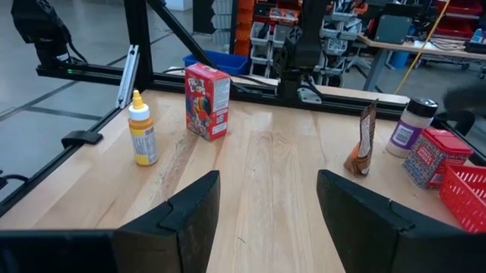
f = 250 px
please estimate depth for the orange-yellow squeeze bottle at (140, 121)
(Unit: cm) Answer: Maybe 34.6 cm.
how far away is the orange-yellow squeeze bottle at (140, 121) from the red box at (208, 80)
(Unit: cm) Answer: roughly 12.5 cm
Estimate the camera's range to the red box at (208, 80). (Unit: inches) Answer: That's 15.8 in.
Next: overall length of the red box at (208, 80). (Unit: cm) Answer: It measures roughly 12.9 cm.
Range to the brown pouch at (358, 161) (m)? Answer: That's 0.395 m.
